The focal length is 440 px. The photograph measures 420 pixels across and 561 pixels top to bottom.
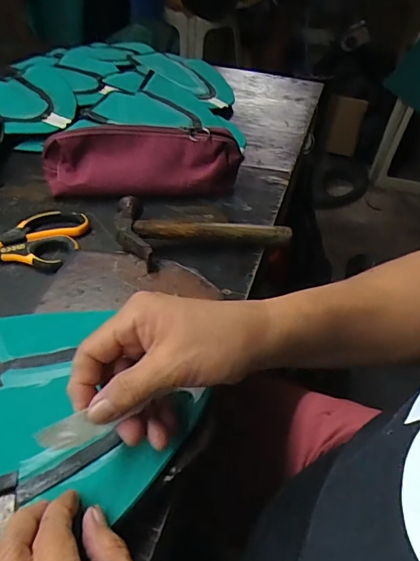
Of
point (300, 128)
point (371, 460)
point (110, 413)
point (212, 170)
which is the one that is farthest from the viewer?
point (300, 128)

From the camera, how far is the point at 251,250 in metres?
0.47

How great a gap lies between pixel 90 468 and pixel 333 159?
1.77m

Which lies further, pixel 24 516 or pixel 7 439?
pixel 7 439

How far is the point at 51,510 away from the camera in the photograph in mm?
244

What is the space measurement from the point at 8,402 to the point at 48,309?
0.315 ft

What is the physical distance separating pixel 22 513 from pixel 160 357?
0.11 meters

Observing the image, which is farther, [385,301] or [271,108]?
[271,108]

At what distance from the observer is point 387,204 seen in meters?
1.75

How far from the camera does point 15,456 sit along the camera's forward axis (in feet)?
0.96

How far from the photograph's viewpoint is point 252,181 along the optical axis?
1.870 ft

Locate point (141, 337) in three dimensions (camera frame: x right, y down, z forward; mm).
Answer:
(-41, 34, 267)

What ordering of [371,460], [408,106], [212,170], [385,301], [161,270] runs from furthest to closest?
[408,106]
[212,170]
[161,270]
[385,301]
[371,460]

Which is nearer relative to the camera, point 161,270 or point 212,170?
point 161,270

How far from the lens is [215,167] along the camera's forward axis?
52.6 centimetres

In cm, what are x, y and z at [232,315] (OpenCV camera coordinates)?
(1.3, 2.1, 26.4)

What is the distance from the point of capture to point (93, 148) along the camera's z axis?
1.682ft

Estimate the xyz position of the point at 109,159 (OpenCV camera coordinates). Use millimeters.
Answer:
(-117, -140, 516)

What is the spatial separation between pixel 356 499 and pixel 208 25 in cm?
186.2

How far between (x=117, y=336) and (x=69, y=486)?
103mm

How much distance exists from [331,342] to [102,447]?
0.17 m

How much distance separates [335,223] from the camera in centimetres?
169.0

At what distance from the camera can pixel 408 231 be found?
1687 millimetres
